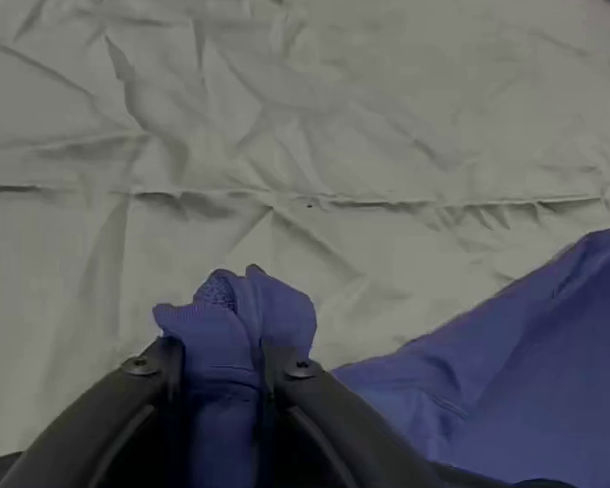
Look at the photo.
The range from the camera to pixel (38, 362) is 14 centimeters.
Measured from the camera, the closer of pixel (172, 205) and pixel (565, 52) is pixel (172, 205).
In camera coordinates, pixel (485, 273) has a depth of 23 centimeters.
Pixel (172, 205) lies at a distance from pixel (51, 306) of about 7 centimeters.
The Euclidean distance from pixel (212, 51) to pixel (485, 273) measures 21 centimeters.
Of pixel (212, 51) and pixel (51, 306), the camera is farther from pixel (212, 51).
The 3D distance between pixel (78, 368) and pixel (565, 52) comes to 59 centimeters.
